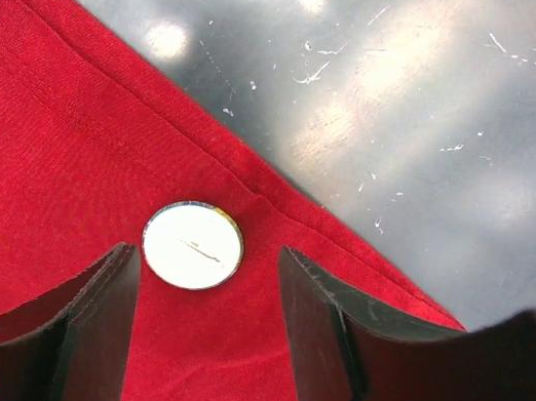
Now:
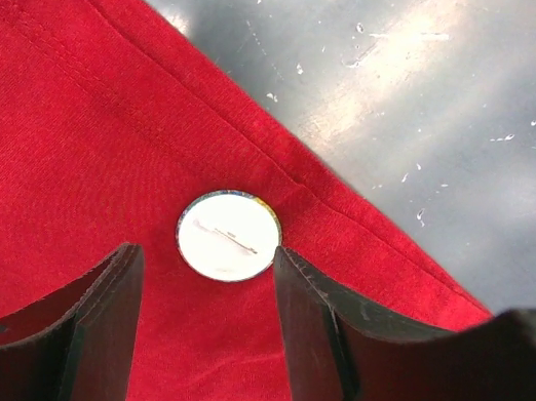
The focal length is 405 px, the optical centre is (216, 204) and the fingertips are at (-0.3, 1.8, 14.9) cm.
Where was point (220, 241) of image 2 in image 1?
[184, 250]
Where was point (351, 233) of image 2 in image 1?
[311, 241]
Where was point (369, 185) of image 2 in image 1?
[326, 194]
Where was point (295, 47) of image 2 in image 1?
[247, 65]
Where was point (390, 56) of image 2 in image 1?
[339, 72]
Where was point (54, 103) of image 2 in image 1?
[20, 120]
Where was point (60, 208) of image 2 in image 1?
[29, 220]
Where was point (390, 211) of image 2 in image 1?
[348, 219]
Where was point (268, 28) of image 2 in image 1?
[221, 47]
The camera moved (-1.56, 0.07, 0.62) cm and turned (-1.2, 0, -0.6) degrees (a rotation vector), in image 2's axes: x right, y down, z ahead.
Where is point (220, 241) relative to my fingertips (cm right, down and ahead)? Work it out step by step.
Match in image 1: (184, 250)
Lens distortion: small
Without the rotation = (184, 250) rotated by (1.2, 0, 0.6) degrees = (184, 241)
Shift in x = 184 - 220 = -36 px
Pixels from centre = 184 - 216 = -32 px
Depth = (focal length × move right - pixels from centre × move ahead) / shift = (405 × (-1.56) - (-32) × 0.62) / (-36) = (-631.8 - (-19.84)) / (-36) = -611.96 / (-36) = 17.0 cm
Right of the camera = (x - centre x) × depth / focal length = (220 - 216) × 17.0 / 405 = 0.2 cm
Down from the camera = (y - centre y) × depth / focal length = (241 - 204) × 17.0 / 405 = 1.6 cm
From the fingertips = (right, down, depth) - fingertips = (0.2, 1.6, 17.0) - (-0.3, 1.8, 14.9) = (0.5, -0.2, 2.1) cm
Between the fingers? no
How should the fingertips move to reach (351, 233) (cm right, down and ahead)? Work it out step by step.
Match in image 1: (311, 241)
Lens distortion: small
Without the rotation = (311, 241) rotated by (1.2, 0, 0.6) degrees = (310, 233)
Shift in x = 310 - 351 = -41 px
Pixels from centre = 310 - 216 = 94 px
Depth = (focal length × move right - pixels from centre × move ahead) / shift = (405 × (-1.56) - 94 × 0.62) / (-41) = (-631.8 - 58.28) / (-41) = -690.08 / (-41) = 16.8 cm
Right of the camera = (x - centre x) × depth / focal length = (351 - 216) × 16.8 / 405 = 5.6 cm
Down from the camera = (y - centre y) × depth / focal length = (233 - 204) × 16.8 / 405 = 1.2 cm
From the fingertips = (right, down, depth) - fingertips = (5.6, 1.2, 16.8) - (-0.3, 1.8, 14.9) = (5.9, -0.6, 1.9) cm
Between the fingers? no
